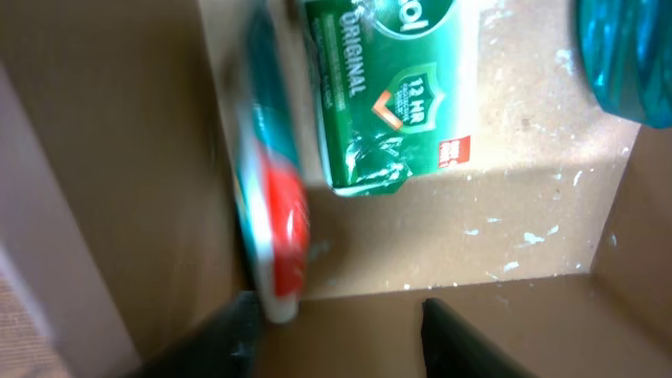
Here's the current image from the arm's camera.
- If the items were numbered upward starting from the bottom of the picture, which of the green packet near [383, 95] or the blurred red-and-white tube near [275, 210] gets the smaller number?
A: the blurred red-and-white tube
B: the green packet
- A: the blurred red-and-white tube
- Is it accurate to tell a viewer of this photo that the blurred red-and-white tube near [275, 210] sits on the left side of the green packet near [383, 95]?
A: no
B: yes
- B: yes
